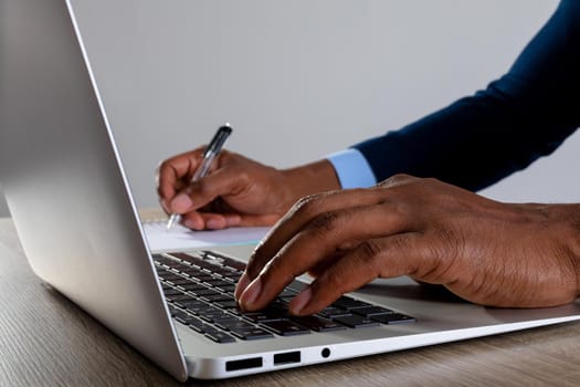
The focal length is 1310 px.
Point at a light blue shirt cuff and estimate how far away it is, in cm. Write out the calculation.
Pixel: (352, 169)
Edge pixels: (334, 153), (373, 185)
Size in the image = √((373 − 334)² + (185 − 153)²) = 50 px
Real size ≈ 4.1 cm
Distance = focal length × real size / size in the image = 1310 × 4.1 / 50 = 107.4 cm
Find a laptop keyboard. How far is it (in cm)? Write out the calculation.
Pixel: (229, 322)
Edge pixels: (162, 286), (414, 320)
Size in the image = √((414 − 162)² + (320 − 286)²) = 254 px
Real size ≈ 12.7 cm
Distance = focal length × real size / size in the image = 1310 × 12.7 / 254 = 65.5 cm
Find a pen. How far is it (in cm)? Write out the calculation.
Pixel: (206, 163)
Edge pixels: (168, 229), (228, 123)
Size in the image = √((228 − 168)² + (229 − 123)²) = 122 px
Real size ≈ 9.4 cm
Distance = focal length × real size / size in the image = 1310 × 9.4 / 122 = 100.9 cm
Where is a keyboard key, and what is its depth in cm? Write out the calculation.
Pixel: (318, 323)
Edge pixels: (292, 318), (345, 328)
Size in the image = √((345 − 292)² + (328 − 318)²) = 54 px
Real size ≈ 2.6 cm
Distance = focal length × real size / size in the image = 1310 × 2.6 / 54 = 63.1 cm
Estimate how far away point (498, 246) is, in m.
0.673
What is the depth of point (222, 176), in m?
0.971
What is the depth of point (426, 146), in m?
1.109
